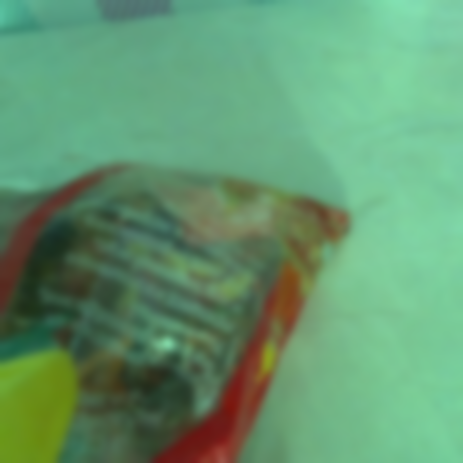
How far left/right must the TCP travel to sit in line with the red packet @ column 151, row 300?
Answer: It's 4.2 centimetres left.
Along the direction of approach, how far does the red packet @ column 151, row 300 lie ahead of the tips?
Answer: Roughly 4.4 centimetres.
